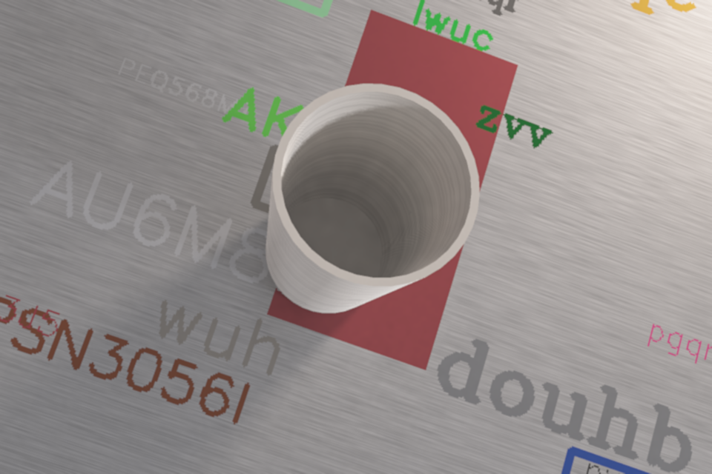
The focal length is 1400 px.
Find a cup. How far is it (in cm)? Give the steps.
Pixel: (367, 197)
Endpoints: (267, 231), (468, 145)
Size in pixels = √((468 - 267)² + (231 - 145)²) = 219 px
Real size ≈ 8.2 cm
Distance from the camera = focal length × real size / size in pixels = 1400 × 8.2 / 219 = 52.4 cm
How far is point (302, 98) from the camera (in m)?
0.599
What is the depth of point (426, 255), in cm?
51.4
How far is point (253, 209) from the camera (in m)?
0.582
